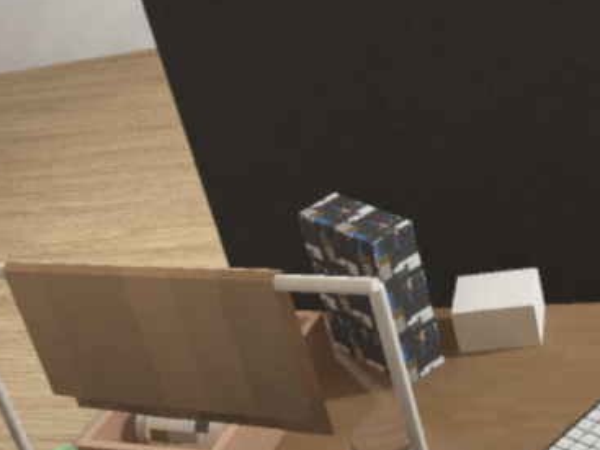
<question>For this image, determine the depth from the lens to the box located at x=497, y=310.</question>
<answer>1.58m</answer>
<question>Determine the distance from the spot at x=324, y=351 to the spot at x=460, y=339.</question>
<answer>0.18m</answer>
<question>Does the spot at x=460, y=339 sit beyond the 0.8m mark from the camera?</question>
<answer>yep</answer>
